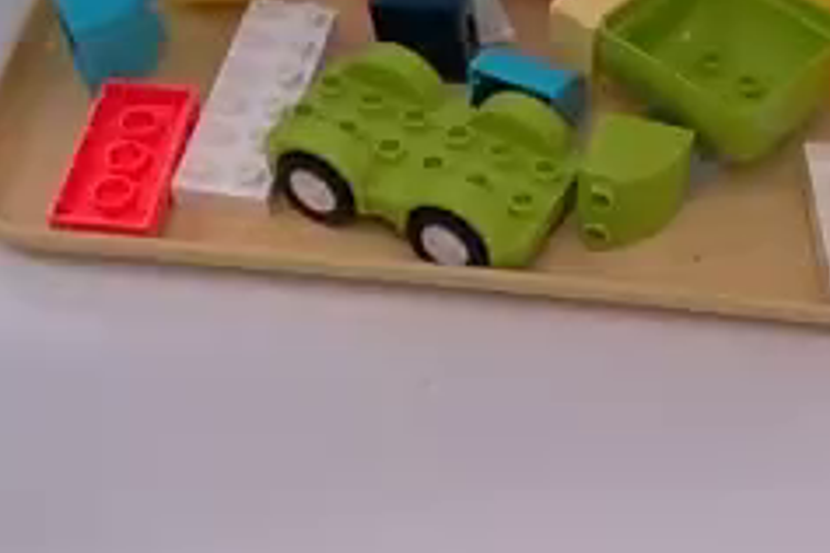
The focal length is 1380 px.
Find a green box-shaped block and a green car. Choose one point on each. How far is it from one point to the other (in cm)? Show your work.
Green box-shaped block: pixel (632, 169), depth ≈ 43.2 cm
Green car: pixel (383, 141), depth ≈ 44.1 cm
Offset in the image plane ≈ 8.0 cm
Depth offset = 44.1 − 43.2 = 0.9 cm
Distance = √(offset in the image plane² + depth offset²) = √(8.0² + 0.9²) = 8.1 cm
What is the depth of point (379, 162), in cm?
43.9
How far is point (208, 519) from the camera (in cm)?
38.6
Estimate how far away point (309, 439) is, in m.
0.41
